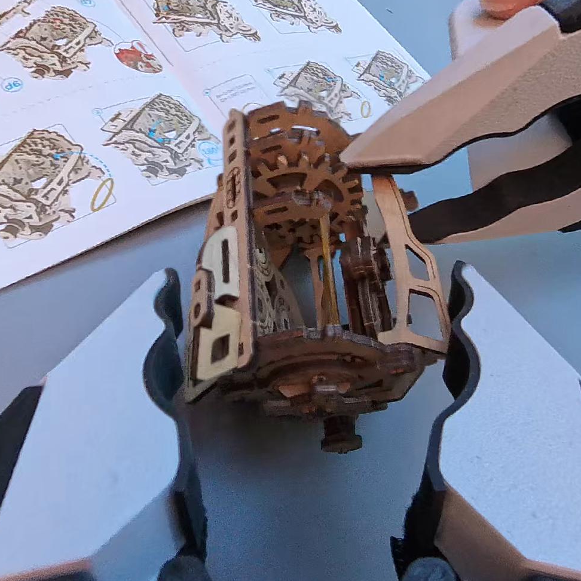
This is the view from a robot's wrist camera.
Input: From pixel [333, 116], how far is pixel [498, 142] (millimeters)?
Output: Just about 97 mm.
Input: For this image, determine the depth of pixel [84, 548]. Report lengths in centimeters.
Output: Its depth is about 6.3 cm.
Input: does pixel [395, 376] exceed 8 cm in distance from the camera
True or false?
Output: true
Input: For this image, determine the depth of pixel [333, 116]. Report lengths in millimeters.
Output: About 251 mm from the camera.
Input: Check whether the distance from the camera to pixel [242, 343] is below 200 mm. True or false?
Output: true
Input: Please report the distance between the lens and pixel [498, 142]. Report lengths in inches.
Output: Roughly 7.0 in from the viewpoint.
